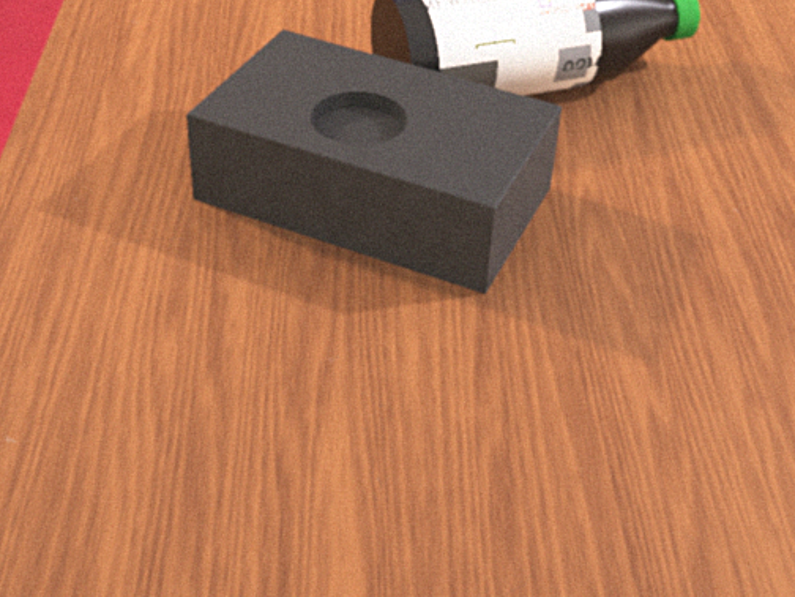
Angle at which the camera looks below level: 42°
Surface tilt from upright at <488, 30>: 40°
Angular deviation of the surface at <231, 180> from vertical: 0°
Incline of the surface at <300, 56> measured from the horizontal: 0°
